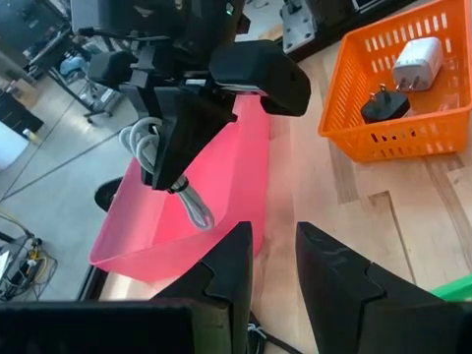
Prompt: Is the black plug located at column 381, row 103 situated within 50 centimetres of the tips of the gripper's fingers, straight-line?
Response: Yes.

Prompt: In which horizontal direction must the white charger located at column 417, row 61 be translated to be centred in the frame?
Response: Left.

